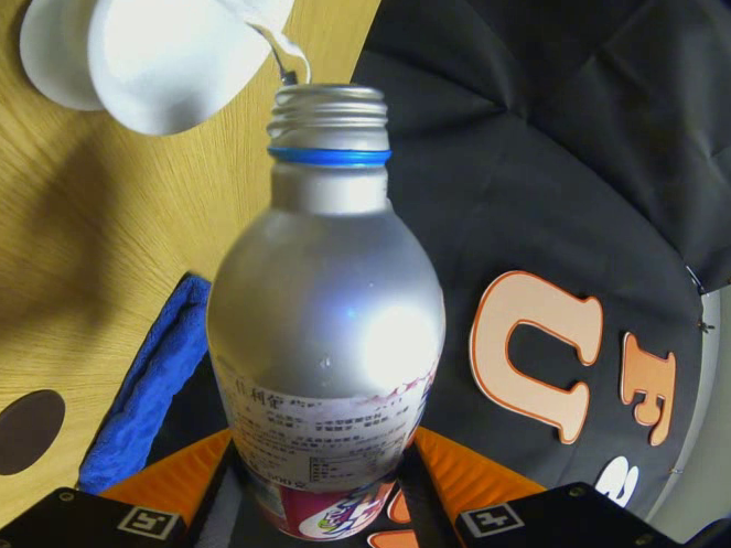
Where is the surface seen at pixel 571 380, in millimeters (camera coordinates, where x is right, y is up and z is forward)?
(367, -207, 518)

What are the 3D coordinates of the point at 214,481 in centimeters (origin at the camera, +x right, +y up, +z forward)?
(-4.4, -7.4, 8.5)

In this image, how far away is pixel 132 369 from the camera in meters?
0.241

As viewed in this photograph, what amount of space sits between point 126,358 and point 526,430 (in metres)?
0.543

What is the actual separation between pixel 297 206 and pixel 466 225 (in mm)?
509

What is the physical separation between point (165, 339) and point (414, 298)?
26.4 centimetres

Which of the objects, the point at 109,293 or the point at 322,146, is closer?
the point at 322,146

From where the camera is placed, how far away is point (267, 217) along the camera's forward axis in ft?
0.253

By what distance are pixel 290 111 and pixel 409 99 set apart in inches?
23.55

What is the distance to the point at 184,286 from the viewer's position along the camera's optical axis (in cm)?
27.3

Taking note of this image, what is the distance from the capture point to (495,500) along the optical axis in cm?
7.6

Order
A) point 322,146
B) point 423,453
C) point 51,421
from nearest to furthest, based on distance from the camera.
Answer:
point 322,146 < point 423,453 < point 51,421

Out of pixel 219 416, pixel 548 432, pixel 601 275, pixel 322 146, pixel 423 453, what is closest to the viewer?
pixel 322 146

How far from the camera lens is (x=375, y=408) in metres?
0.075

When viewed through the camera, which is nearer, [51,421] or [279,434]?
[279,434]

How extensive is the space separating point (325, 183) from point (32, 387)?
0.195m

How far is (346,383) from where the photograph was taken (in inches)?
2.74

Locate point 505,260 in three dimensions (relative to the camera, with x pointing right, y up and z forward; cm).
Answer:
(22.9, 2.4, 54.5)

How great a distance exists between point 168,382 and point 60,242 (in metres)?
0.224

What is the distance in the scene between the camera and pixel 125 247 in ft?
0.544

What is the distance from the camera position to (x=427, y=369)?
0.266 feet

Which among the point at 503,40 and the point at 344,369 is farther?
the point at 503,40

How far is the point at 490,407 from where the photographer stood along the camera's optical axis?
0.460 m
